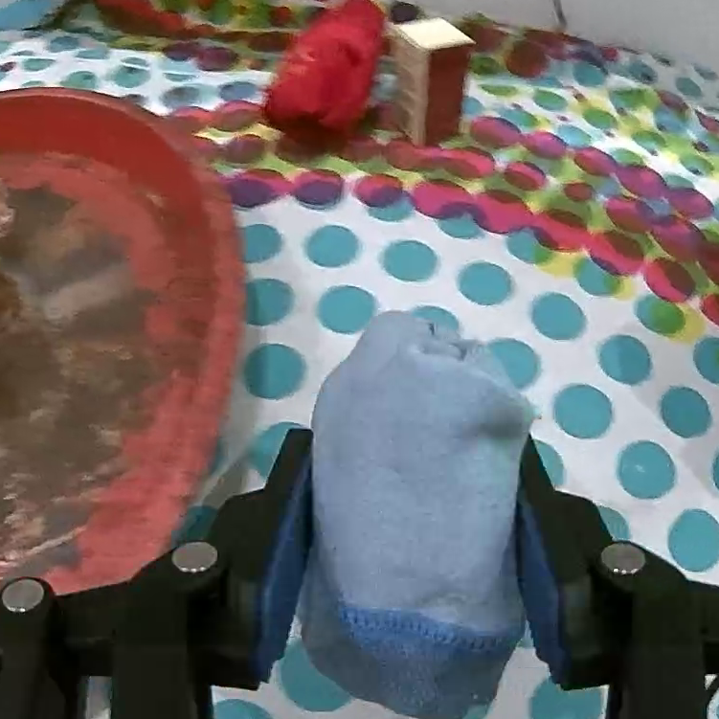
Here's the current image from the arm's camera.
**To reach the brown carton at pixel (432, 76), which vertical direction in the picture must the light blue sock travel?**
Up.

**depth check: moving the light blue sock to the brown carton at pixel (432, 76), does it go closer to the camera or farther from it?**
Farther.

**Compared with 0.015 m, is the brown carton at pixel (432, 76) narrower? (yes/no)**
No.

